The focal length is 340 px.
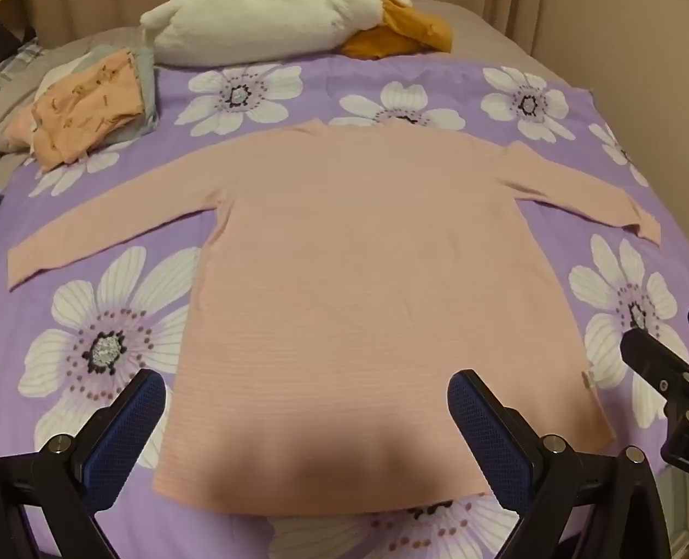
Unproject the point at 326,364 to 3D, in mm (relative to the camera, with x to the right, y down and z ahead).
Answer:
(-13, 68, 263)

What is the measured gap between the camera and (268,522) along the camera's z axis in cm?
18.7

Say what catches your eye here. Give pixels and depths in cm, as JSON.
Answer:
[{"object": "purple flowered sheet", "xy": [92, 316], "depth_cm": 27.5}, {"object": "white plush duck", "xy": [278, 18], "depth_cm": 45.4}]

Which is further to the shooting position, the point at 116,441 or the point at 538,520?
the point at 116,441

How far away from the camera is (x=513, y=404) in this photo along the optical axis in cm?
24.7

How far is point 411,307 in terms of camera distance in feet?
0.983

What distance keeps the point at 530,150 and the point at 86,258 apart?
0.661m

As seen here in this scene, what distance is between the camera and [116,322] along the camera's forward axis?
0.274m

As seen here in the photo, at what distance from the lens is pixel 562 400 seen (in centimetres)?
24.7

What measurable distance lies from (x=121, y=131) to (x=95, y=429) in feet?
2.043

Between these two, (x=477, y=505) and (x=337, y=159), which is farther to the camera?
(x=337, y=159)

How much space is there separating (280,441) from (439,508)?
0.129 metres

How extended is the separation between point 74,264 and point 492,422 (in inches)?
17.42

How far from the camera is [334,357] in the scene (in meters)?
0.268

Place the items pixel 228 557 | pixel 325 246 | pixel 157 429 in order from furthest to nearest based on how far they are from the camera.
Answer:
pixel 325 246, pixel 157 429, pixel 228 557

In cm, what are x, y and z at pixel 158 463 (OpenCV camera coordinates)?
(-13.8, 14.3, 20.2)

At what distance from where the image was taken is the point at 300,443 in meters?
0.225

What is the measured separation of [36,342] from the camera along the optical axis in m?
0.248
